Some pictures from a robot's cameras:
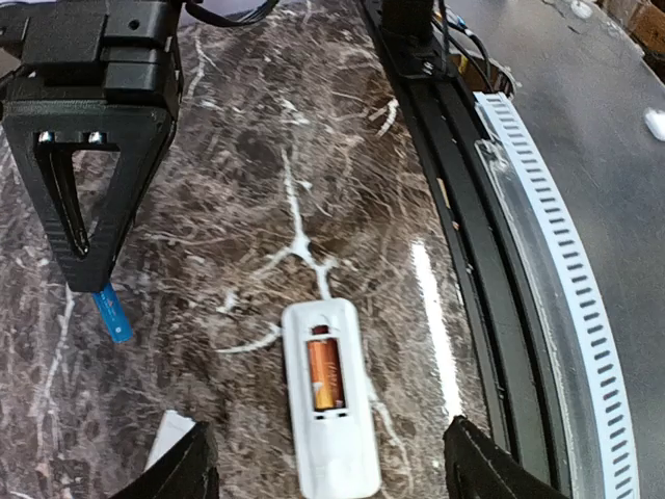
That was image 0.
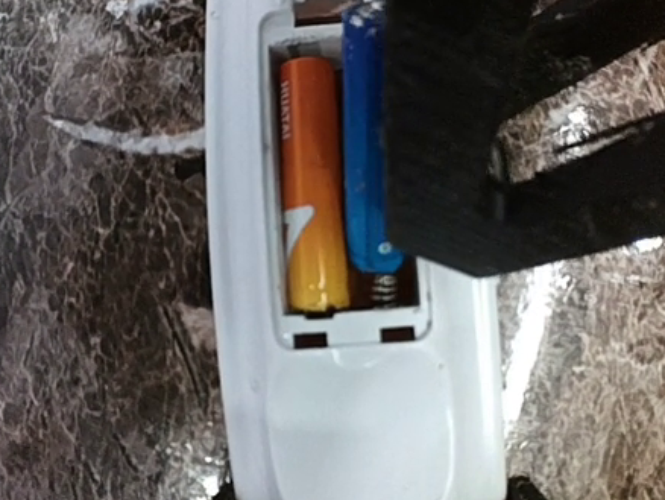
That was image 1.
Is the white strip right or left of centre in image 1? left
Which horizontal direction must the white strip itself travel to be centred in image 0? left
